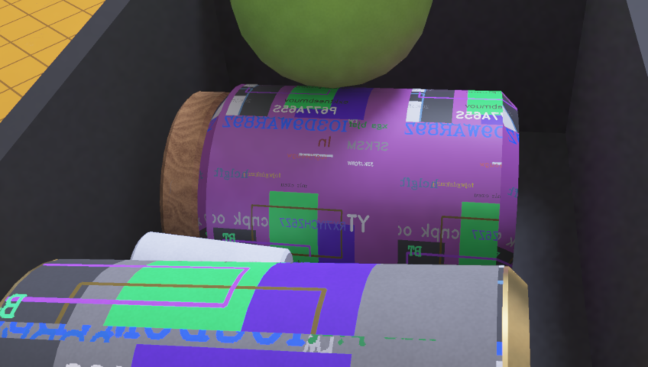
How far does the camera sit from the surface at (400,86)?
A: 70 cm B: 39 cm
B: 39 cm

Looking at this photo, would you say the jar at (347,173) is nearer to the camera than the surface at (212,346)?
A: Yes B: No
B: No

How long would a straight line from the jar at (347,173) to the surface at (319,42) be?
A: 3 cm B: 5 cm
B: 5 cm

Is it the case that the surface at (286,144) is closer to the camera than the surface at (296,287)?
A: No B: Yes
A: No

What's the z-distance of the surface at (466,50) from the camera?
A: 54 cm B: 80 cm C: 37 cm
C: 37 cm

